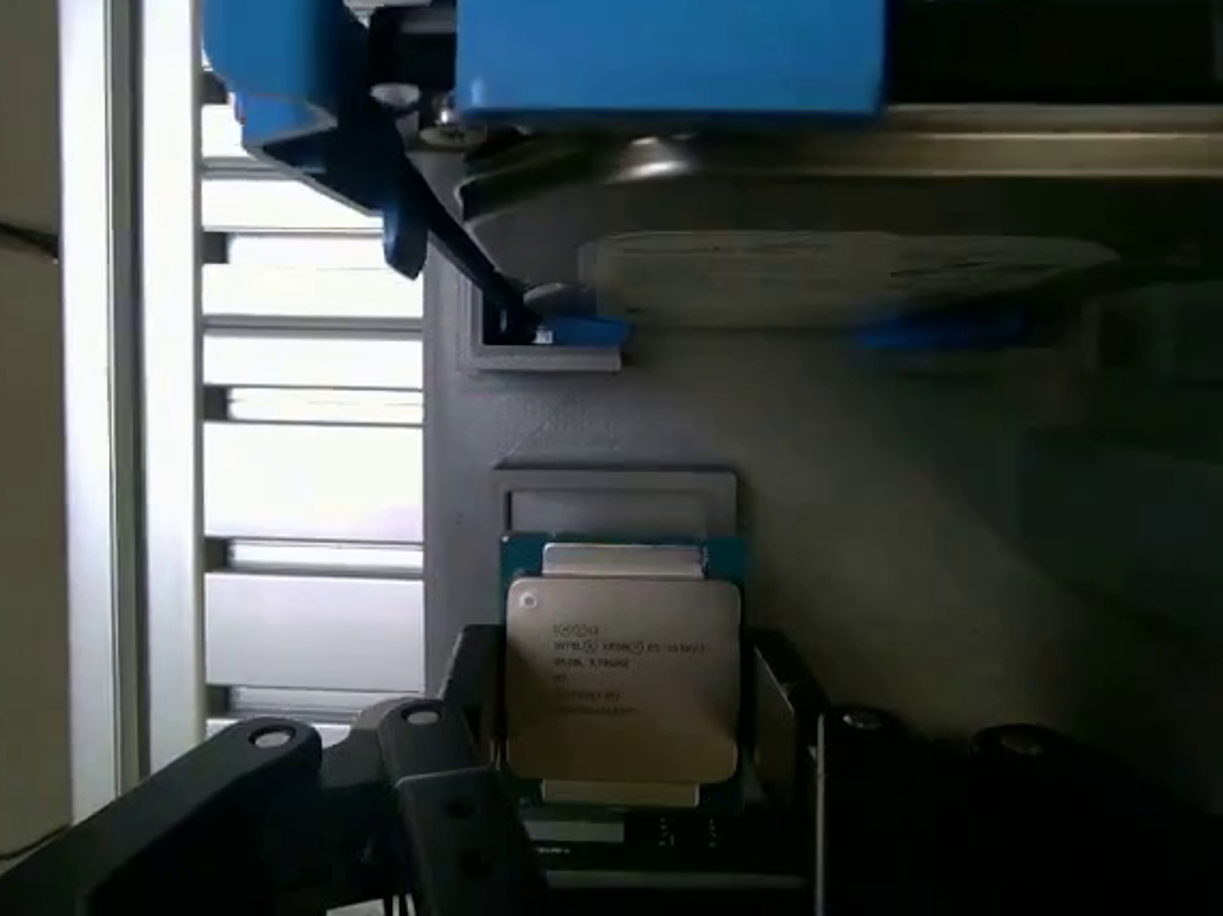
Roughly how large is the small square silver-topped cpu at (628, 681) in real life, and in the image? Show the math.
Physical span ≈ 3.8 cm
Edges: (507, 681), (739, 681)
Span in the image = 739 - 507 = 232 px
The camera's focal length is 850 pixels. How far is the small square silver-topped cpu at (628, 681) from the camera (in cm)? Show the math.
Distance from the camera = focal length × physical span / span in the image = 850 × 3.8 / 232 = 13.9 cm
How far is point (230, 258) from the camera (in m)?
0.21
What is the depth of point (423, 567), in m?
0.21
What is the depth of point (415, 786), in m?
0.09
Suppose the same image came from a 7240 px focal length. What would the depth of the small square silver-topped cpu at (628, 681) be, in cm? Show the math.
Distance from the camera = focal length × physical span / span in the image = 7240 × 3.8 / 232 = 118.6 cm
